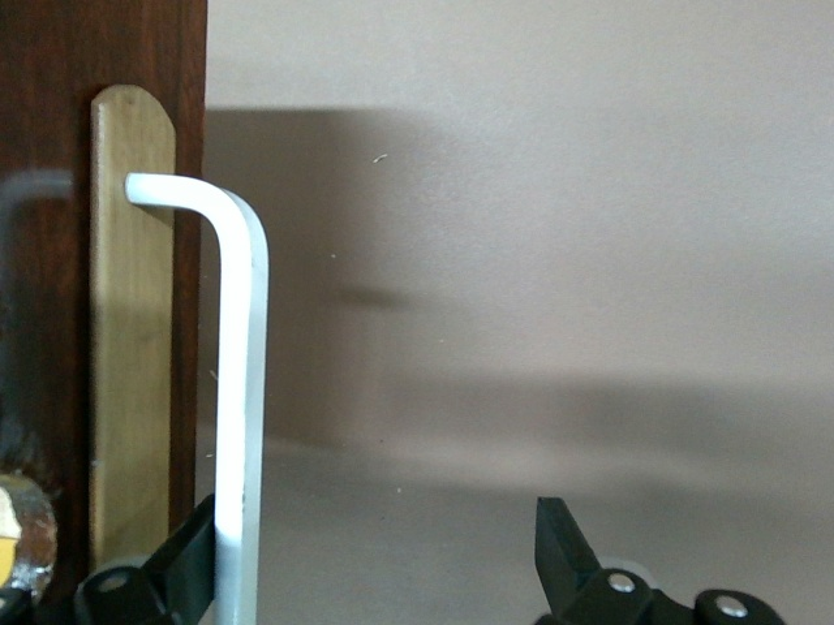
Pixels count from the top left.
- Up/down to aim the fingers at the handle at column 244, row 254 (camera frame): up
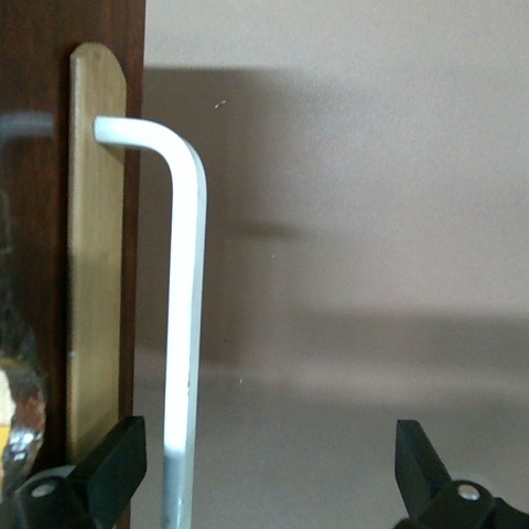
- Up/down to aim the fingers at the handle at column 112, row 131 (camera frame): up
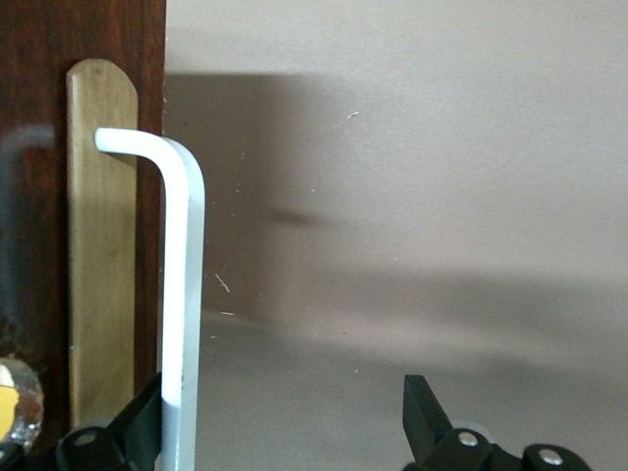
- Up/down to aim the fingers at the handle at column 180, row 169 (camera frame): up
